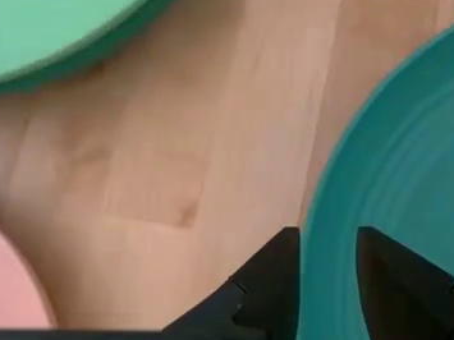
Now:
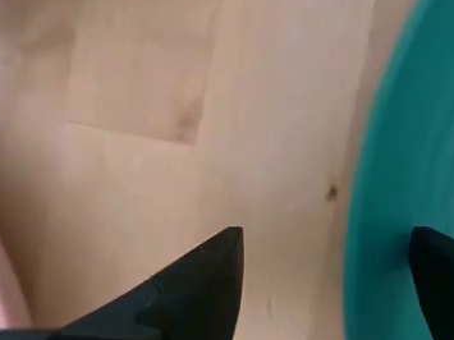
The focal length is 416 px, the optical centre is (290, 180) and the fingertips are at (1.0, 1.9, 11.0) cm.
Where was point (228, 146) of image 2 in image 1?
[216, 231]
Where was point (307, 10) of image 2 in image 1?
[271, 143]
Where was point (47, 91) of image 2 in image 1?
[88, 191]
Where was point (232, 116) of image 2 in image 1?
[219, 211]
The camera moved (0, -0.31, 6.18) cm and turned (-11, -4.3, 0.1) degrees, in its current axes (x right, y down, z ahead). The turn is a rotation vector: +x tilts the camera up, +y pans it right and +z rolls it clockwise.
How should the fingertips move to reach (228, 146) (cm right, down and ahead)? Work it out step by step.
Match in image 1: (216, 231)
Lens distortion: small
Corrected for the turn = (216, 231) rotated by (11, 4.3, -0.1) degrees = (248, 151)
Shift in x = 248 − 228 = 20 px
Pixels from centre = 248 − 290 = -42 px
Depth = (focal length × move right − pixels from centre × move ahead) ÷ shift = (416 × 0 − (-42) × 6.18) ÷ 20 = (0 − (-259.56)) ÷ 20 = 259.56 ÷ 20 = 13.0 cm
Right of the camera = (x − centre x) × depth ÷ focal length = (228 − 290) × 13.0 ÷ 416 = -1.9 cm
Down from the camera = (y − centre y) × depth ÷ focal length = (146 − 180) × 13.0 ÷ 416 = -1.1 cm
Offset = (right, down, depth) − fingertips = (-1.9, -1.1, 13.0) − (1.0, 1.9, 11.0) = (-2.9, -3.0, 2.0) cm
Would closing now pinch that exact spot? no
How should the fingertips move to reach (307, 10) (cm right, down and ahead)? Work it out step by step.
Match in image 1: (271, 143)
Lens distortion: small
Corrected for the turn = (271, 143) rotated by (11, 4.3, -0.1) degrees = (302, 60)
Shift in y = 60 − 10 = 50 px
Pixels from centre = 60 − 180 = -120 px
Depth = (focal length × move down − pixels from centre × move ahead) ÷ shift = (416 × (-0.31) − (-120) × 6.18) ÷ 50 = (-128.96 − (-741.6)) ÷ 50 = 612.64 ÷ 50 = 12.3 cm
Right of the camera = (x − centre x) × depth ÷ focal length = (307 − 290) × 12.3 ÷ 416 = 0.5 cm
Down from the camera = (y − centre y) × depth ÷ focal length = (10 − 180) × 12.3 ÷ 416 = -5.0 cm
Offset = (right, down, depth) − fingertips = (0.5, -5.0, 12.3) − (1.0, 1.9, 11.0) = (-0.5, -6.9, 1.3) cm
Would closing now pinch that exact spot? no
